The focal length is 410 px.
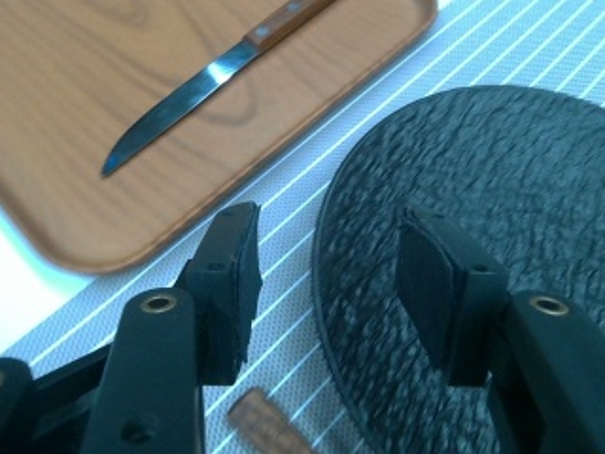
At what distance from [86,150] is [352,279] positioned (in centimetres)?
14.4

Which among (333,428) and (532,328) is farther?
(333,428)

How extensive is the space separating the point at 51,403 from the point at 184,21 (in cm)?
23.1

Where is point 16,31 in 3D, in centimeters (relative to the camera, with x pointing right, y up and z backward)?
(-16.0, 10.9, -22.5)

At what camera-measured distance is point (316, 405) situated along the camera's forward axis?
167mm

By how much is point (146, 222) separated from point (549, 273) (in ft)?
0.613

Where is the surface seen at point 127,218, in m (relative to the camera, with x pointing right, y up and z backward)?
(-0.081, 0.004, -0.188)

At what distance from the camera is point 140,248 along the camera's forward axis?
0.600 ft

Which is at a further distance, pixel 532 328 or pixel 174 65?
pixel 174 65

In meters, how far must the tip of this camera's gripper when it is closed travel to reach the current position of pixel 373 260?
0.068

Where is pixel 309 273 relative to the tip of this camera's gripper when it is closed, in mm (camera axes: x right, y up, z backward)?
(-4, -13, -76)

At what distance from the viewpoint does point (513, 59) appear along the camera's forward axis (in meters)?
0.253

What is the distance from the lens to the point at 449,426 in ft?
0.502

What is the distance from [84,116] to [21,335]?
11.0cm

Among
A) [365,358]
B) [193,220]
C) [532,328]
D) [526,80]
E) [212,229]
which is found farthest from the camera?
[526,80]

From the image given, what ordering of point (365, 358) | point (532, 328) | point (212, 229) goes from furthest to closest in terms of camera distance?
point (365, 358), point (212, 229), point (532, 328)

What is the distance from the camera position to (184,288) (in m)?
0.078

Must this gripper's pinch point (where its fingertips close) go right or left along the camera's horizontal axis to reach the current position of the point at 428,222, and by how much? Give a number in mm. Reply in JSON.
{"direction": "right", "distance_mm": 22}

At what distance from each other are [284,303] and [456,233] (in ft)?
0.346

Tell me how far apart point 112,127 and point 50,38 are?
2.87 inches

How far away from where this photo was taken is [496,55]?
0.831ft

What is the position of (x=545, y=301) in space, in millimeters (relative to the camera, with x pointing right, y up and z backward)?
(43, -13, -72)

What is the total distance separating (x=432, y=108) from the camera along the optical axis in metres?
0.204

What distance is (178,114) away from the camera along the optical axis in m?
0.211

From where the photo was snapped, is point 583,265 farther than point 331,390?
Yes

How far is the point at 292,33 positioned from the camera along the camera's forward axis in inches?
9.51

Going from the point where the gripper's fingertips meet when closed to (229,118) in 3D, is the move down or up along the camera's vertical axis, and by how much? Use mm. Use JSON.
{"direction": "up", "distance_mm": 65}
